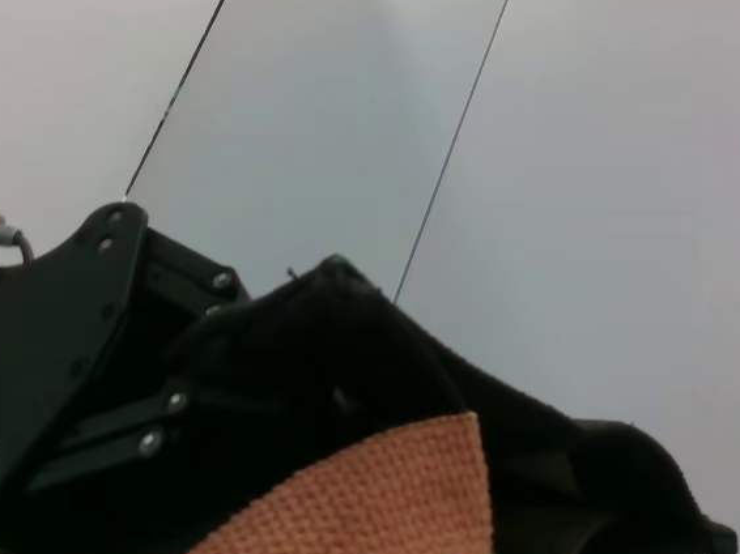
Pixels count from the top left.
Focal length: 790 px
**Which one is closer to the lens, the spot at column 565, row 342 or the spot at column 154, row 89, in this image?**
The spot at column 565, row 342.

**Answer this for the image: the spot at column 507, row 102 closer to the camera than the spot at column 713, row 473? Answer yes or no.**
No.

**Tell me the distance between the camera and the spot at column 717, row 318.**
20.8 inches.

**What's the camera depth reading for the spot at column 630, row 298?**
22.2 inches.

